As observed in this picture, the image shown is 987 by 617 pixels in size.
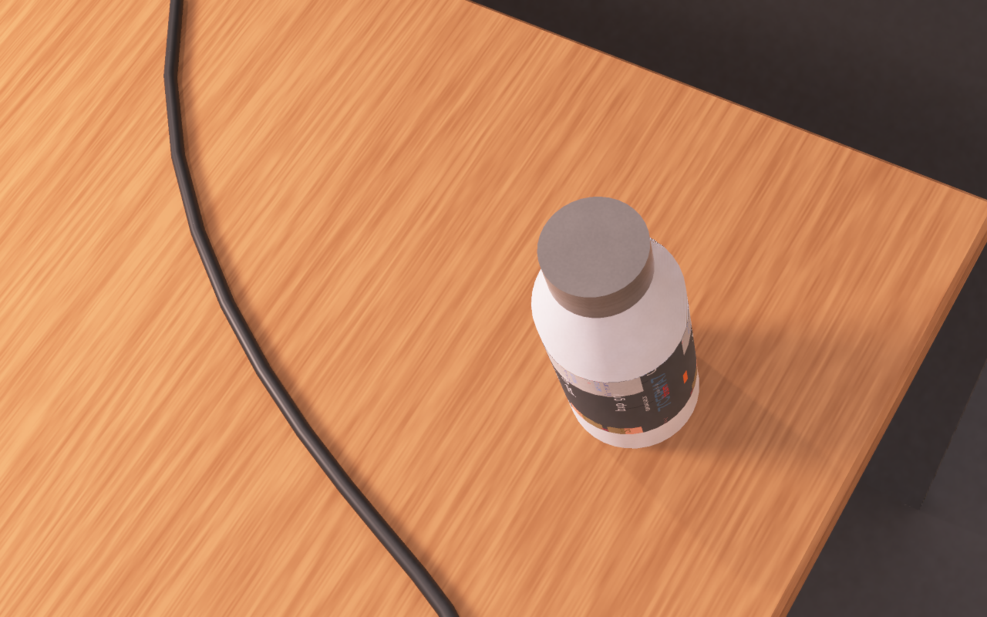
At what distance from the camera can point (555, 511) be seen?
0.381 metres

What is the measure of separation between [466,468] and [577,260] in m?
0.118

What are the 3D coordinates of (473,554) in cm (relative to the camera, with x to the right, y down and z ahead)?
(-0.7, 8.2, 38.1)

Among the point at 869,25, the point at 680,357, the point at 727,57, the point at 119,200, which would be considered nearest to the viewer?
the point at 680,357

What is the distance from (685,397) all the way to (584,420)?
3.5 centimetres

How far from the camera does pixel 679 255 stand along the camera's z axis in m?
0.411

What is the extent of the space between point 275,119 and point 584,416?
0.195 meters

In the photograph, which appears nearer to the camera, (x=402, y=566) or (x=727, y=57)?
(x=402, y=566)

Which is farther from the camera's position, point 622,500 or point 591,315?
point 622,500

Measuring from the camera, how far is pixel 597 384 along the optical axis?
1.093ft

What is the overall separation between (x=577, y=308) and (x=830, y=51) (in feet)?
1.104

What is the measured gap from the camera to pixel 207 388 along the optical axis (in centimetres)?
42.9

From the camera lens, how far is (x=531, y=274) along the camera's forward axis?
420 millimetres

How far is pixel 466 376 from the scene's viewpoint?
40.8 cm

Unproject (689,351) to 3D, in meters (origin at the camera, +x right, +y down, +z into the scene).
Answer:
(0.059, 0.013, 0.348)

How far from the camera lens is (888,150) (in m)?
0.623

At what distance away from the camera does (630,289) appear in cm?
29.9
